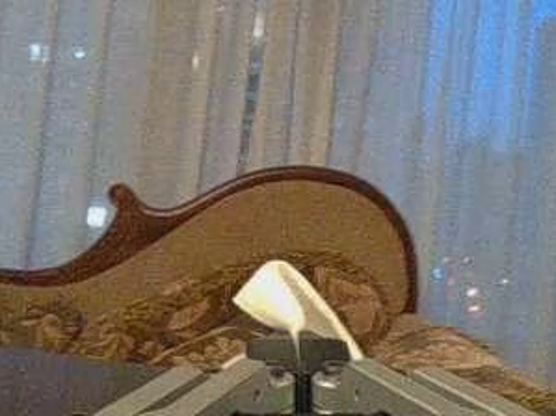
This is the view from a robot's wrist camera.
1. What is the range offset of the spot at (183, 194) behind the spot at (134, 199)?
It's 0.64 m deeper.
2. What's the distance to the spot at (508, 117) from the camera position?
2.67 m or so.
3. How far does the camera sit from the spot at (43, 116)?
Looks like 2.62 m.
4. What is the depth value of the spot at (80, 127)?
I'd say 2.62 m.
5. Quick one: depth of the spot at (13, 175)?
I'd say 2.62 m.
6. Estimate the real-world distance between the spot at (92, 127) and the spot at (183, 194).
~0.41 m
